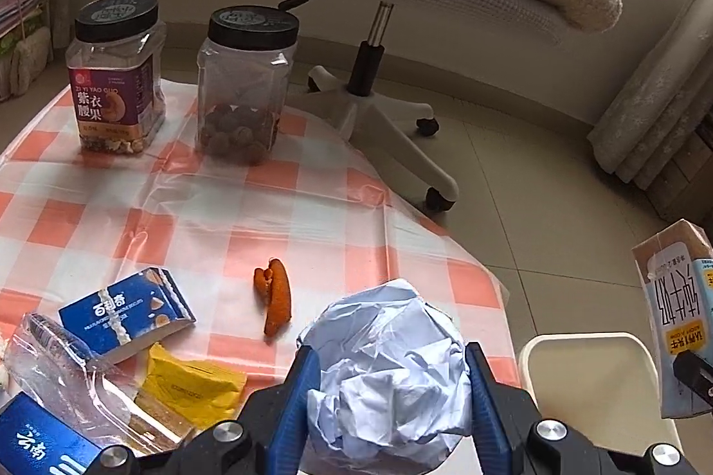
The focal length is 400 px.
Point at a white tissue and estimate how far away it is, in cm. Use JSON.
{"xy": [389, 409], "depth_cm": 9.5}
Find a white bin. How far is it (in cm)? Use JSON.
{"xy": [596, 383], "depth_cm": 47.4}
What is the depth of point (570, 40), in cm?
114.4
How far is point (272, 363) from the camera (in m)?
0.29
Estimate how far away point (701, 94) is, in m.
0.98
